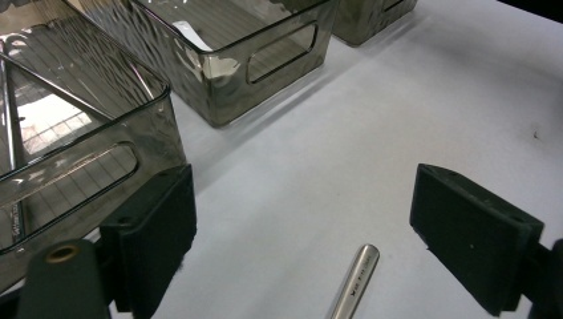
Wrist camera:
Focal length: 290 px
**Question:** If you measured straight from the spot at (393, 12) to the spot at (442, 65) with a ruler, what would you get? I need it in cm. Just the number.
**Answer:** 8.9

**Question:** How far would I have to move to get from the spot at (125, 249) to the spot at (24, 56) in a straight line? I need it in cm. Just the number.
**Answer:** 33.1

**Question:** Camera-to-spot at (393, 12) range? I need it in cm. Just the number.
**Answer:** 35.2

**Question:** Measure the spot at (49, 25) to the spot at (174, 150), straight line. I need it in cm. Just the number.
**Answer:** 24.0

**Question:** What's the camera's distance to the spot at (24, 56)? I need it in cm. Just the number.
**Answer:** 27.9

**Question:** Say whether the spot at (125, 249) sits closer to the lens than the spot at (442, 65) does. Yes or no?
**Answer:** Yes

**Question:** How far from the camera would you say the spot at (310, 205) is? I need it in cm. Just the number.
**Answer:** 21.5

**Question:** Along the viewing direction, how far away is the spot at (49, 25)? I need it in cm. Just the number.
**Answer:** 30.4

